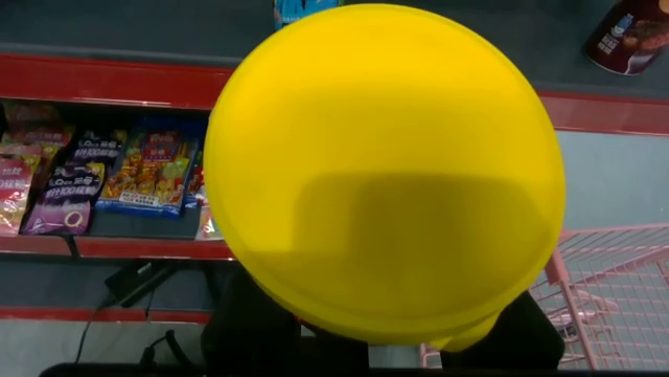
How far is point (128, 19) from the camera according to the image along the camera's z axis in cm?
35.9

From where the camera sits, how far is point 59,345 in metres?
0.997

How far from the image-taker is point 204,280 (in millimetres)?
1033

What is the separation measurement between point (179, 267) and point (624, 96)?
108.2 centimetres

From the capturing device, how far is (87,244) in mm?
673

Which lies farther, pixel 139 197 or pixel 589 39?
pixel 139 197

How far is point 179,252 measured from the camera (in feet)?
2.256

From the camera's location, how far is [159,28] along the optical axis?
1.158 ft

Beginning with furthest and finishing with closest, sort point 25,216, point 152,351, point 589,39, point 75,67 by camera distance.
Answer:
point 152,351
point 25,216
point 589,39
point 75,67

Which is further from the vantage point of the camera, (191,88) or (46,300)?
(46,300)

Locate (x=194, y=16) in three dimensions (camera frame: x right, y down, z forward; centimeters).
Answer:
(-15.1, -19.0, 37.2)

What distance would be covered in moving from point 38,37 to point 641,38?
590 millimetres

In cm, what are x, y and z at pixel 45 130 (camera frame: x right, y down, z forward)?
(-64.7, -13.8, 76.9)

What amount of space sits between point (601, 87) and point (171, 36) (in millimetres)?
446

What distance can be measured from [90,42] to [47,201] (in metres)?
0.511

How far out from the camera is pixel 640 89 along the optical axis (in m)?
0.364

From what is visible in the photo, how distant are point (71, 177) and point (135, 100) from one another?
516mm

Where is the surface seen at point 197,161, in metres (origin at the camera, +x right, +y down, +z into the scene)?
(-0.296, -0.064, 0.742)

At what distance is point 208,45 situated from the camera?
34.3 cm

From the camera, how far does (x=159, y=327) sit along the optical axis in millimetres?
1011

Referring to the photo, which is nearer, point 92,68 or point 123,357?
point 92,68

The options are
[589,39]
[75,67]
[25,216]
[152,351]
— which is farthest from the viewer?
[152,351]

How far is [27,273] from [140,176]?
628 mm
